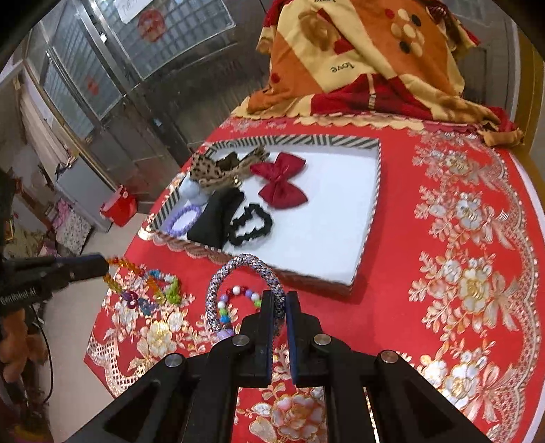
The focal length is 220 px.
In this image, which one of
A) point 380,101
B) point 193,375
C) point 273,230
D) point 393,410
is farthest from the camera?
point 380,101

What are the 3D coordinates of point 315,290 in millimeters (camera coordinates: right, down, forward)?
(46, 72, 217)

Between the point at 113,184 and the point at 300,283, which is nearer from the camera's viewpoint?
the point at 300,283

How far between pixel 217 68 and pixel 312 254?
855 millimetres

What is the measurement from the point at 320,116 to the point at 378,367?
476 millimetres

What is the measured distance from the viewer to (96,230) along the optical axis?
2455mm

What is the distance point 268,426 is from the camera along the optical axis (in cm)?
13.9

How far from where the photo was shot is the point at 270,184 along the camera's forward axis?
301 millimetres

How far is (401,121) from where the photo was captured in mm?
352

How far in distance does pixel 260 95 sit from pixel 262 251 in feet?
1.630

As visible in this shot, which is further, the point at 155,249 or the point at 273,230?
the point at 155,249

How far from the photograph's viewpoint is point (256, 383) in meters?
0.061

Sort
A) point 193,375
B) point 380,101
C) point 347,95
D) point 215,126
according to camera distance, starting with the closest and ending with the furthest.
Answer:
1. point 193,375
2. point 380,101
3. point 347,95
4. point 215,126

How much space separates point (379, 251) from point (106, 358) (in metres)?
0.461

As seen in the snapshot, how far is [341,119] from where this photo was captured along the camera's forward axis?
403 millimetres

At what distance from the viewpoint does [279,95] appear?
1.647 ft

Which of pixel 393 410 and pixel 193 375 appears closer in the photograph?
pixel 393 410

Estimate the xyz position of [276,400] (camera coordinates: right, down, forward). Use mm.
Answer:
(3, 171, 157)

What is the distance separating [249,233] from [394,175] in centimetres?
22.5

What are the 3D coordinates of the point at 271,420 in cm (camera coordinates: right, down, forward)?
(-0.1, 19.1, 14.3)

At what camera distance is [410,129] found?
334 millimetres

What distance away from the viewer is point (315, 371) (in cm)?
6.2

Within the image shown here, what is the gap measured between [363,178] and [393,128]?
0.171m
